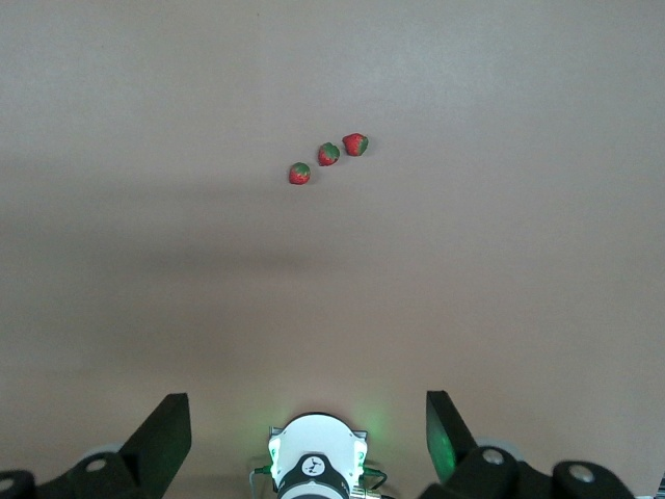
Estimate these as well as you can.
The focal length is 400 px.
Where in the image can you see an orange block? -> There isn't an orange block in this view.
Tell me how far into the scene pixel 73,366 sits, measured from the camera. In centimeters, please. Tell me briefly. -> The depth is 74.5 cm.
Given 100 cm, is pixel 214,299 nearer the camera than that? Return a boolean. -> True
